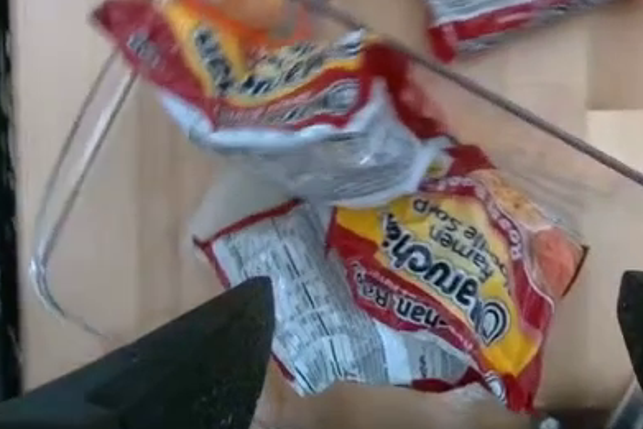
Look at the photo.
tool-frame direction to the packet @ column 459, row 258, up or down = down
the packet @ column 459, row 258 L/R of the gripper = right
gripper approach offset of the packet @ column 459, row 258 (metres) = 0.117
